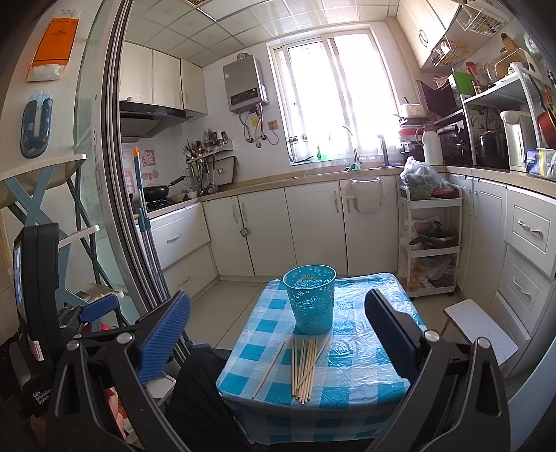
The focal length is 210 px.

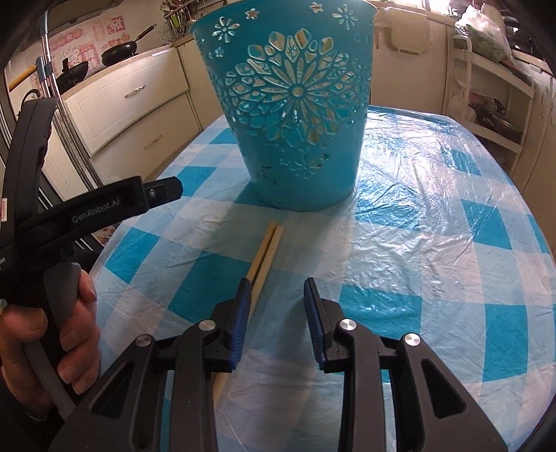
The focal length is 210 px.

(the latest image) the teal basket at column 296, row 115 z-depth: 109 mm.
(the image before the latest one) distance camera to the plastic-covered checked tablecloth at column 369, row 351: 406 mm.
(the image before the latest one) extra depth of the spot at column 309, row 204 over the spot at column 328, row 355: 949 mm.
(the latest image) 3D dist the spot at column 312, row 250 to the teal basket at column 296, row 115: 90 mm.
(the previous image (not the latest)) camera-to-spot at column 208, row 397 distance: 326 mm.
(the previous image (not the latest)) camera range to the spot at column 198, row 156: 1947 mm.
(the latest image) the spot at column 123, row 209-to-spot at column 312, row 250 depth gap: 62 mm.
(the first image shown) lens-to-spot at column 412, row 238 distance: 1024 mm.
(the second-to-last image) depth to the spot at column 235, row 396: 345 mm.
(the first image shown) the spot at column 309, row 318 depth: 495 mm.
